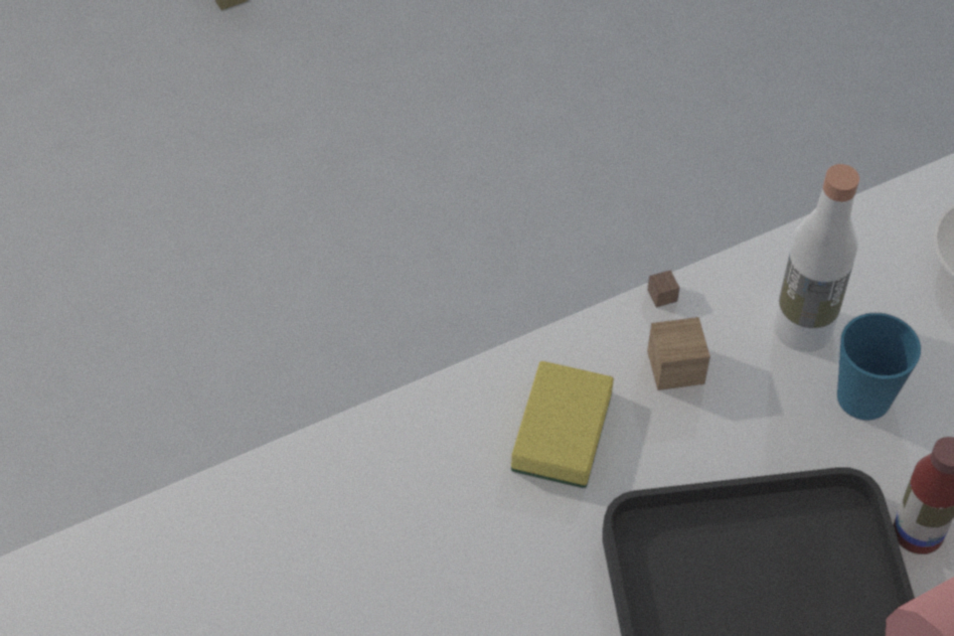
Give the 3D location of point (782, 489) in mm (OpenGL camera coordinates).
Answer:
(283, -159, -1802)

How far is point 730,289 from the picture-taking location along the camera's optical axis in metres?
1.947

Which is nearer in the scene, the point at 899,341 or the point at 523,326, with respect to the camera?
the point at 899,341

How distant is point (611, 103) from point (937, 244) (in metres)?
1.111

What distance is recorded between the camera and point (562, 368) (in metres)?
1.854

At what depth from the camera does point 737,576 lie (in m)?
1.755

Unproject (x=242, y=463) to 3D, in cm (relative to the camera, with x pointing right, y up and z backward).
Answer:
(-21.9, -13.6, -182.1)

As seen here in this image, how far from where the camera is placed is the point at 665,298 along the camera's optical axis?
6.315ft

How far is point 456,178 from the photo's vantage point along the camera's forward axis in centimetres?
289.7

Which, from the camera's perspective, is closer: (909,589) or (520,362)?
(909,589)

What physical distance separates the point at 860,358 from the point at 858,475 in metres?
0.130

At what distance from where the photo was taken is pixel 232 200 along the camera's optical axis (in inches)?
112.86

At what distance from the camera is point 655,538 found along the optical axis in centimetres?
177.7

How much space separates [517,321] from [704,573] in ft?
3.367

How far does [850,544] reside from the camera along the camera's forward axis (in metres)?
1.776

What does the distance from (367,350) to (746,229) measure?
1.938 ft

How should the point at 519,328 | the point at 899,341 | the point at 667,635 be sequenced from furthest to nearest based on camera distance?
the point at 519,328 → the point at 899,341 → the point at 667,635
